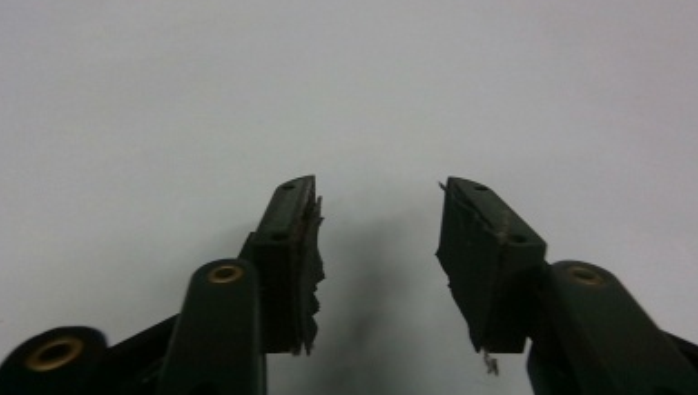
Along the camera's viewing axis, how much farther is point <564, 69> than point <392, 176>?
That's about 2.5 cm.
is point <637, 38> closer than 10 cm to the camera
no
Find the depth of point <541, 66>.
Around 18.5 cm.
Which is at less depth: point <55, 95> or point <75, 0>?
That would be point <55, 95>.
